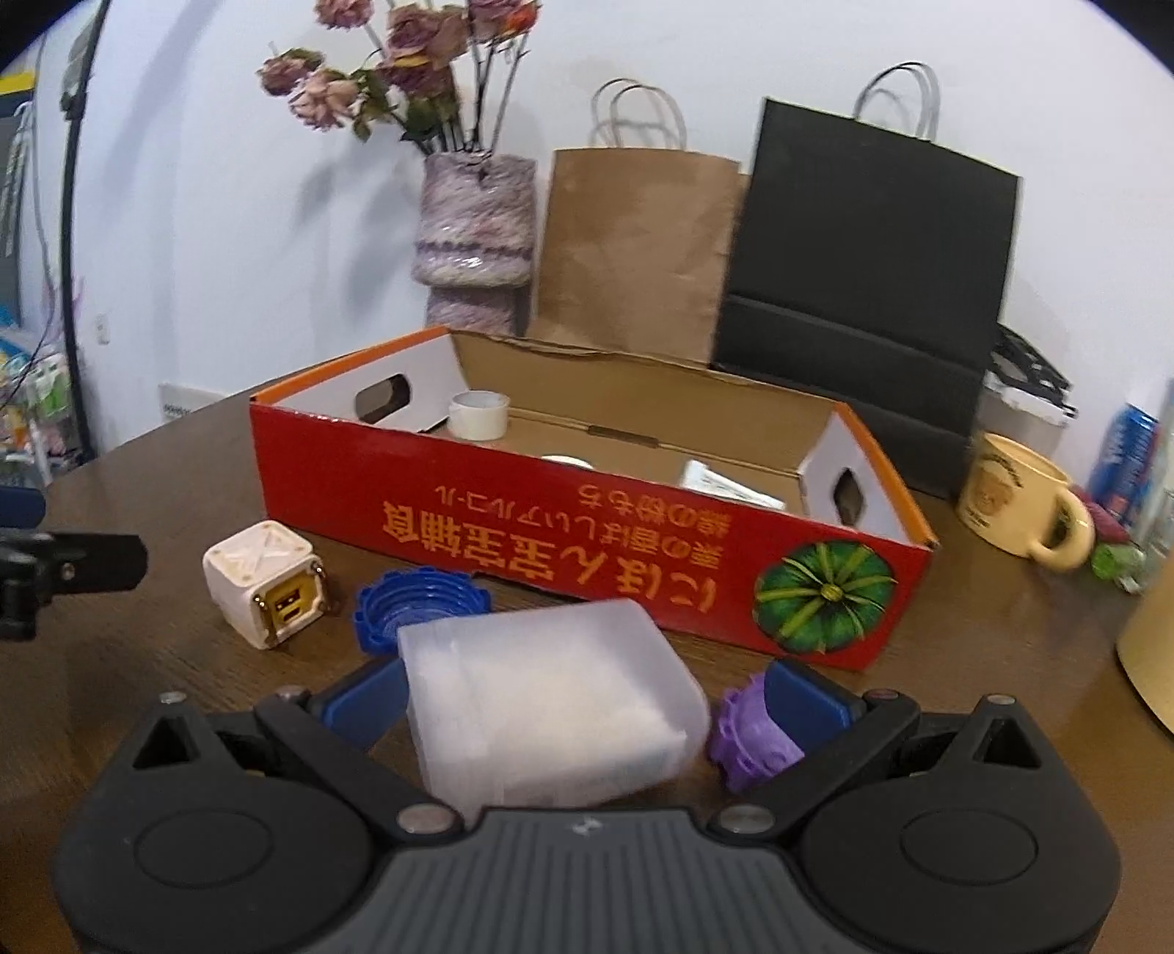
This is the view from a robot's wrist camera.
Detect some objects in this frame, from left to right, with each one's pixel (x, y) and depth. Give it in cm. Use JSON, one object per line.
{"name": "white cube charger", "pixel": [268, 582], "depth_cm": 18.3}
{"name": "white tape roll", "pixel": [475, 415], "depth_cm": 38.8}
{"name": "flower vase", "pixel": [475, 242], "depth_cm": 48.9}
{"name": "brown paper bag", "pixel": [637, 244], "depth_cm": 49.0}
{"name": "purple plastic gear", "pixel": [750, 749], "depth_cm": 15.9}
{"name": "red cardboard box", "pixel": [754, 515], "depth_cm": 20.0}
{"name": "black paper bag", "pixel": [869, 266], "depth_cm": 39.0}
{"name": "yellow mug", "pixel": [1012, 497], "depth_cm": 34.9}

